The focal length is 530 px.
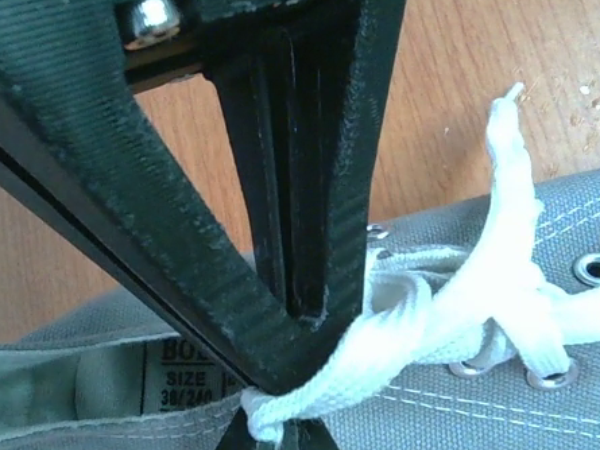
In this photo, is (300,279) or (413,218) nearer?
(300,279)

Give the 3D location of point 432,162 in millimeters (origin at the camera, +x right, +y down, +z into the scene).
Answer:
(43, -20, 176)

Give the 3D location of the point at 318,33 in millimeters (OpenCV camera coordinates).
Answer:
(3, -29, 81)

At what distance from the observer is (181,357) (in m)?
0.138

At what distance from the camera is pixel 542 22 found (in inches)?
7.21

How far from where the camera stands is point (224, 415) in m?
0.106

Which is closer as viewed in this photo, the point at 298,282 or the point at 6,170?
the point at 6,170

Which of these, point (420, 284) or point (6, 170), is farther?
point (420, 284)

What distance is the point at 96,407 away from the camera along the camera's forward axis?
0.131m

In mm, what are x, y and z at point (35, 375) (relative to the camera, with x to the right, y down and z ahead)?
(-61, 35, 118)

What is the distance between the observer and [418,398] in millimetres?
106

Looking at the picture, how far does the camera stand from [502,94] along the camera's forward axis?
17.9cm

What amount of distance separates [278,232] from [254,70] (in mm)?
28

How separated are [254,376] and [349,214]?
29 millimetres

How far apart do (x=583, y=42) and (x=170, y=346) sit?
16.3 centimetres

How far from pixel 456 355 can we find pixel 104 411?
0.090 meters

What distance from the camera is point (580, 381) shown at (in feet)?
0.342

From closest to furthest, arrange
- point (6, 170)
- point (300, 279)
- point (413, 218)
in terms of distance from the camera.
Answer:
point (6, 170), point (300, 279), point (413, 218)

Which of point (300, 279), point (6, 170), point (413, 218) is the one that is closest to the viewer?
point (6, 170)

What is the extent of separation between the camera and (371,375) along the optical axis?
0.265 ft

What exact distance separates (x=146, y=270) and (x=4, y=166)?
2.4 centimetres

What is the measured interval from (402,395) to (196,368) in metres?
0.057

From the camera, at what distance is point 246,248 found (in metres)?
0.177
